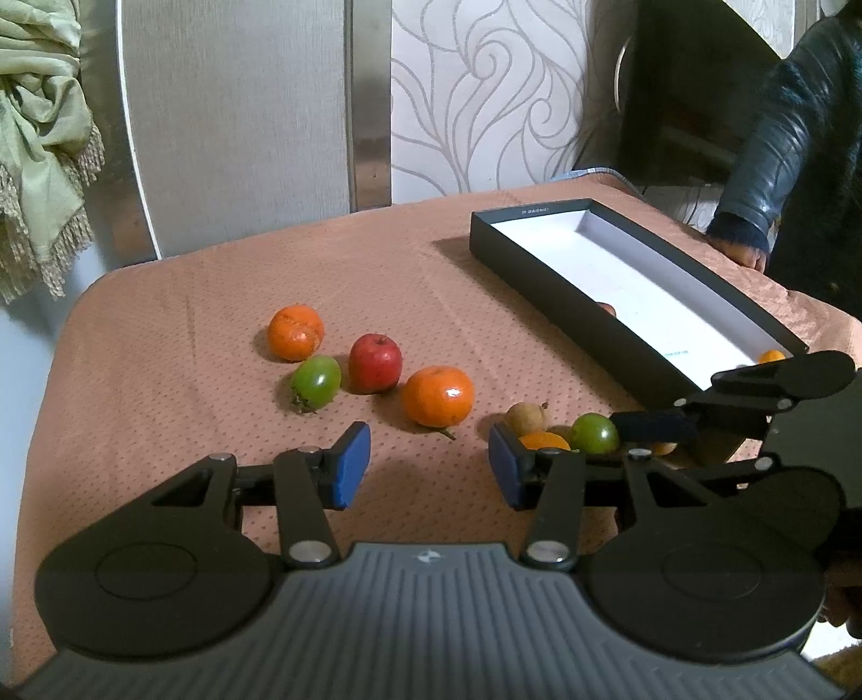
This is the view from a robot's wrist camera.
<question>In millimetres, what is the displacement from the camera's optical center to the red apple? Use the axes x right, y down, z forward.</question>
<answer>(-33, 13, 232)</answer>
